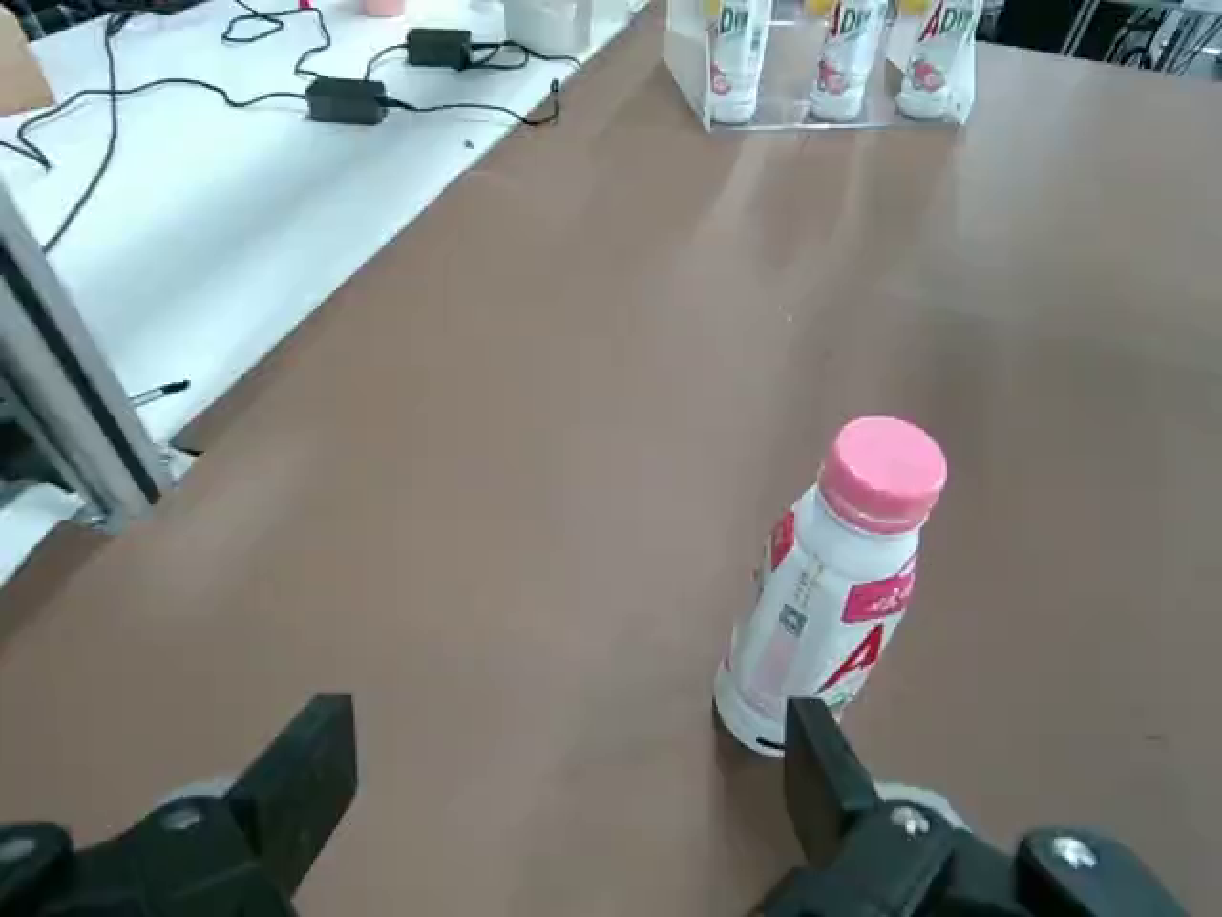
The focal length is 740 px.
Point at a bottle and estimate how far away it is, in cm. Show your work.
Location: (837, 572)
Edges: (764, 560), (901, 613)
Span in pixels = sqrt((901 - 764)^2 + (613 - 560)^2) = 147 px
Real span ≈ 5.6 cm
Depth = focal length * real span / span in pixels = 740 * 5.6 / 147 = 28.2 cm
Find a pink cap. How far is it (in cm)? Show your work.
Location: (884, 467)
Edges: (831, 448), (937, 501)
Span in pixels = sqrt((937 - 831)^2 + (501 - 448)^2) = 119 px
Real span ≈ 3.9 cm
Depth = focal length * real span / span in pixels = 740 * 3.9 / 119 = 24.3 cm
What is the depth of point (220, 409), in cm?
53.2
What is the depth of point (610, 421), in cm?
54.4
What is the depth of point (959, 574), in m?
0.467
